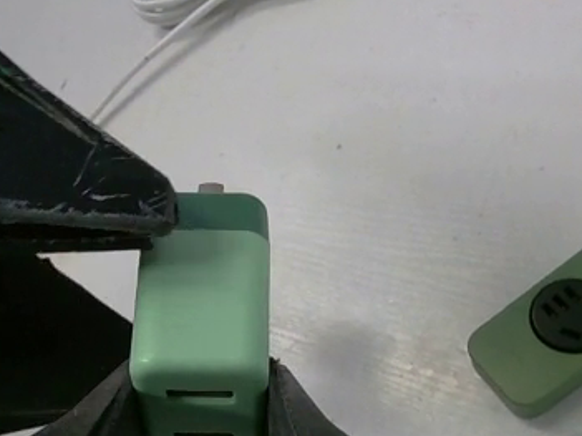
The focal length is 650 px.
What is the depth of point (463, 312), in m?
0.356
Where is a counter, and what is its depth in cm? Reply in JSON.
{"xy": [430, 105], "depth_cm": 40.6}
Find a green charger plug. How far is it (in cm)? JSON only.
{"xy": [199, 320], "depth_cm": 12.1}
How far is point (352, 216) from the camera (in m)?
0.406
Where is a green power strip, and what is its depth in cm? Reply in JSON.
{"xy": [546, 340], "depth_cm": 30.3}
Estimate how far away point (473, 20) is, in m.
0.412
